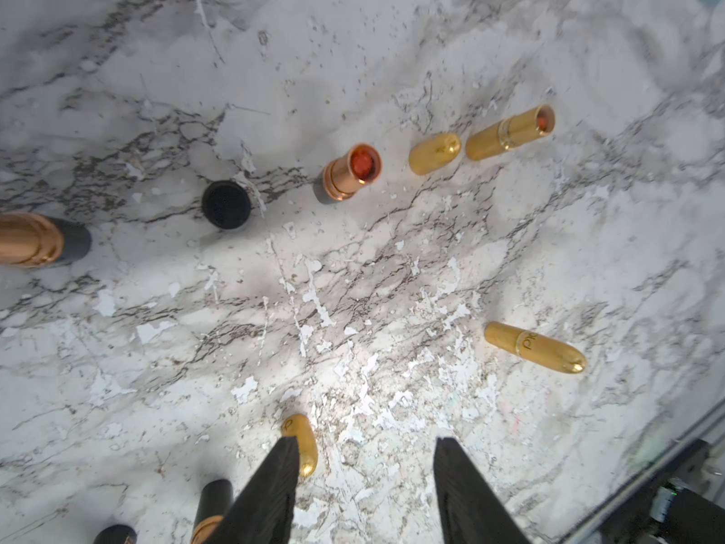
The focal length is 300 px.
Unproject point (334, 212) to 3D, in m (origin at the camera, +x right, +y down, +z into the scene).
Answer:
(-0.018, -0.035, 0.193)

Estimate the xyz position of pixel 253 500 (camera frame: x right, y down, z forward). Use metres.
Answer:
(-0.023, 0.046, 0.064)

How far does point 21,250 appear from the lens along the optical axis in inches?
4.30

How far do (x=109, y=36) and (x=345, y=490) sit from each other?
0.280 metres

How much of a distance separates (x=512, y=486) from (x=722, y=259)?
0.379 m

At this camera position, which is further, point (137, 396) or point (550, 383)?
point (550, 383)

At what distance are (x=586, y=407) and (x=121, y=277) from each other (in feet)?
1.308

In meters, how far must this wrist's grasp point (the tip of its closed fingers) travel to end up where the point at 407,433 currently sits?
0.151

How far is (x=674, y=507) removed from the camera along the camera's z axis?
329 mm

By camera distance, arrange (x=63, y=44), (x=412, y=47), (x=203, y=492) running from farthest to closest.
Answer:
(x=412, y=47) > (x=203, y=492) > (x=63, y=44)

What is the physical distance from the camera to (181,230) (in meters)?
0.164

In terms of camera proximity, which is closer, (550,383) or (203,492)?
(203,492)

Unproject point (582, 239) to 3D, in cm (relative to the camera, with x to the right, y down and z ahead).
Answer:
(20.1, -2.8, 27.8)

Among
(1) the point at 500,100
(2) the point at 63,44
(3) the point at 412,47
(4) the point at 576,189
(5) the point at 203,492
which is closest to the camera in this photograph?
(2) the point at 63,44

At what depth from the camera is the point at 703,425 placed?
39.1cm

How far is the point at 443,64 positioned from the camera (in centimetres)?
21.2

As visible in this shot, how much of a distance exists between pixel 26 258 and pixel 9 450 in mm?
103

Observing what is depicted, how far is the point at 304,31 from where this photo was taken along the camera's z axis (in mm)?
178

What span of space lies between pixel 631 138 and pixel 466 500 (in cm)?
36.1

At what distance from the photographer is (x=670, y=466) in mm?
363

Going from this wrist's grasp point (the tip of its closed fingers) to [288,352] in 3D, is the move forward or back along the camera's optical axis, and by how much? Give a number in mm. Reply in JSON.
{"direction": "forward", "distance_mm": 96}

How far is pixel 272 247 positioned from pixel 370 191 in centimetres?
7.2

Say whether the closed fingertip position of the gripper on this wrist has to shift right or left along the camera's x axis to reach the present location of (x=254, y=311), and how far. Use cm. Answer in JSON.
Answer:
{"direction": "left", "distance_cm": 6.5}

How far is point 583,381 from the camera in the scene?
0.298 meters

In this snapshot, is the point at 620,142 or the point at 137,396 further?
the point at 620,142

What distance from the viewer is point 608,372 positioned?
311 mm

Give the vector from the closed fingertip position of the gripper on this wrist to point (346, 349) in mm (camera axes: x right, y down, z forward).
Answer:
(-11, -3, 110)
